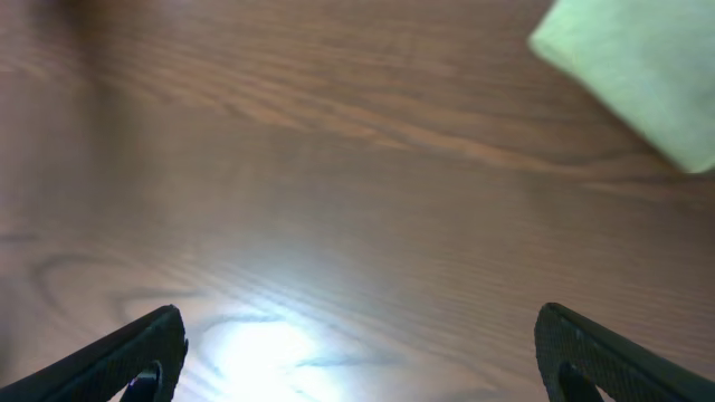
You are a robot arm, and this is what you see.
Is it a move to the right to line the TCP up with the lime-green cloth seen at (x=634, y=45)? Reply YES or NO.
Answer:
YES
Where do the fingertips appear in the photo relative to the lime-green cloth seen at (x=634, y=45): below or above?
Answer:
below
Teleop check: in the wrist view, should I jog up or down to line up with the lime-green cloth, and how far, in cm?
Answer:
up 6.4 cm
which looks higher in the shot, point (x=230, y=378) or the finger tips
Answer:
the finger tips
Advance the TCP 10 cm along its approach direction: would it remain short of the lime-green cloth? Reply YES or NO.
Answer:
YES
